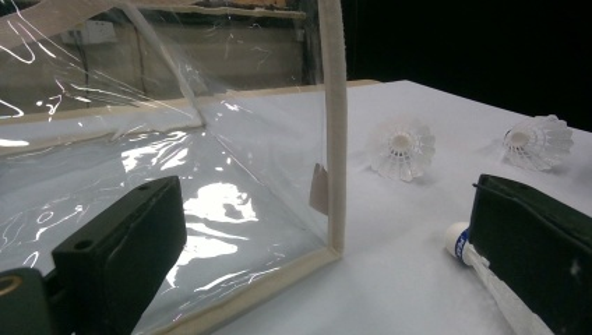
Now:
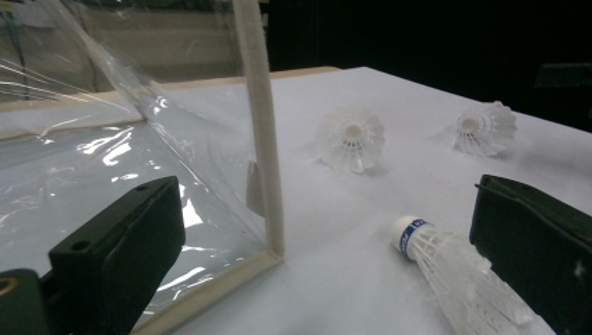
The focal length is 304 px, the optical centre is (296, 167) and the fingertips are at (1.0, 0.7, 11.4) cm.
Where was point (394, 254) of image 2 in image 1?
[448, 259]
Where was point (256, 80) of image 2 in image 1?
[333, 88]
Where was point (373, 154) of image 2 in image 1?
[421, 163]
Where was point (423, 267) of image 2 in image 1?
[480, 272]
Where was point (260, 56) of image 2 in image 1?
[339, 68]
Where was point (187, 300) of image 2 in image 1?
[253, 288]
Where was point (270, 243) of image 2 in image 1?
[330, 240]
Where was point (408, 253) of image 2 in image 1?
[464, 258]
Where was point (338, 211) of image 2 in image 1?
[390, 216]
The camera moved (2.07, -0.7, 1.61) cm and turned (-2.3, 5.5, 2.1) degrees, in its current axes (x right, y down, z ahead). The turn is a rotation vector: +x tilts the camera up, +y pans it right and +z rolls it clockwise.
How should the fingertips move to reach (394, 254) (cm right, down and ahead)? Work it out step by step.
Same point in image 1: (448, 259)
Lens distortion: small
With the camera's turn undone = (448, 259) rotated by (2.3, -5.5, -2.1) degrees = (415, 238)
Parallax in x = 415 - 394 = 21 px
Pixels from centre = 415 - 296 = 119 px
Depth = (focal length · move right - pixels from centre · move ahead) / parallax = (304 · 2.07 - 119 · 1.61) / 21 = (629.28 - 191.59) / 21 = 437.69 / 21 = 20.8 cm
Right of the camera = (x - centre x) · depth / focal length = (394 - 296) · 20.8 / 304 = 6.7 cm
Down from the camera = (y - centre y) · depth / focal length = (254 - 167) · 20.8 / 304 = 6.0 cm
From the fingertips = (right, down, depth) - fingertips = (6.7, 6.0, 20.8) - (1.0, 0.7, 11.4) = (5.7, 5.3, 9.4) cm
Is that point where the fingertips would close? no
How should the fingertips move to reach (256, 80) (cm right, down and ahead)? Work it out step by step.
Same point in image 1: (333, 88)
Lens distortion: small
With the camera's turn undone = (333, 88) rotated by (2.3, -5.5, -2.1) degrees = (301, 75)
Parallax in x = 301 - 256 = 45 px
Pixels from centre = 301 - 296 = 5 px
Depth = (focal length · move right - pixels from centre · move ahead) / parallax = (304 · 2.07 - 5 · 1.61) / 45 = (629.28 - 8.05) / 45 = 621.23 / 45 = 13.8 cm
Right of the camera = (x - centre x) · depth / focal length = (256 - 296) · 13.8 / 304 = -1.8 cm
Down from the camera = (y - centre y) · depth / focal length = (80 - 167) · 13.8 / 304 = -3.9 cm
From the fingertips = (right, down, depth) - fingertips = (-1.8, -3.9, 13.8) - (1.0, 0.7, 11.4) = (-2.8, -4.6, 2.4) cm
Is that point where the fingertips would close? no
